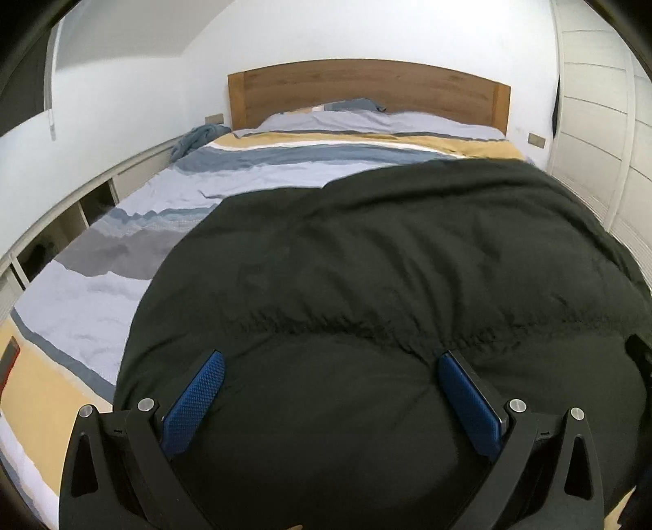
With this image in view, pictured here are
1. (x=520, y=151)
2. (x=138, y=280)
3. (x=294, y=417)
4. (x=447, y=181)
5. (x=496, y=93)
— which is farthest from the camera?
(x=520, y=151)

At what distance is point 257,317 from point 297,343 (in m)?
0.027

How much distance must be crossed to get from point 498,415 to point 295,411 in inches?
2.96

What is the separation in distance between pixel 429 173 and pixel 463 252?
0.315ft

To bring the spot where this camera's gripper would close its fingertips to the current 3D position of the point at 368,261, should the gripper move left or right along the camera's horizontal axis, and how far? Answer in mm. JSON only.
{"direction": "right", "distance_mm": 20}

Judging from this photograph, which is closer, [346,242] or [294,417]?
[294,417]

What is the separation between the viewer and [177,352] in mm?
117

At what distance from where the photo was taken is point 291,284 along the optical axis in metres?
0.137

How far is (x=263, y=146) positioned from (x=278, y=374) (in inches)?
43.39

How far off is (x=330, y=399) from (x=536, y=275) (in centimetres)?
12.8

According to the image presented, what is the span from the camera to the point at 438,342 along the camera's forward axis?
112 millimetres

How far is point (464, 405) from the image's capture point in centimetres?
7.6

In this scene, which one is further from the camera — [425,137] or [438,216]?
[425,137]

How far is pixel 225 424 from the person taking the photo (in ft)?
0.272

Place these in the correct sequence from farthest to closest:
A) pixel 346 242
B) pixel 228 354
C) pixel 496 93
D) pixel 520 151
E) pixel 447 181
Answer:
pixel 520 151 → pixel 496 93 → pixel 447 181 → pixel 346 242 → pixel 228 354

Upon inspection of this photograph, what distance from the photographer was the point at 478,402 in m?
0.068

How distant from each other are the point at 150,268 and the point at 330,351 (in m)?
0.371

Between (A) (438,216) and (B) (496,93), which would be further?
(B) (496,93)

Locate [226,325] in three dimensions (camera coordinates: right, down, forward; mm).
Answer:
(-58, 26, 128)

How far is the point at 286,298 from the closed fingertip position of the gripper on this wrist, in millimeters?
33

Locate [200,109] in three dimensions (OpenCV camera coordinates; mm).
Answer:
(-987, -1262, 1380)

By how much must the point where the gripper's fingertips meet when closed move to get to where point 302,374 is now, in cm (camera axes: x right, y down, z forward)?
(-1.3, 0.8, -2.5)

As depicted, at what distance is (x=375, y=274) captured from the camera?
0.134 meters

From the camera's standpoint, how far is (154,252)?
1.196 ft

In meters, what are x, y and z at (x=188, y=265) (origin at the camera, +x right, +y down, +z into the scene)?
(-0.105, -0.009, 0.162)

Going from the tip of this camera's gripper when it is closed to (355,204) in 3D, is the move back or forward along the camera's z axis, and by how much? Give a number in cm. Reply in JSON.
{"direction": "forward", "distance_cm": 5.6}

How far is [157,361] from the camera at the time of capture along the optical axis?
0.367 ft
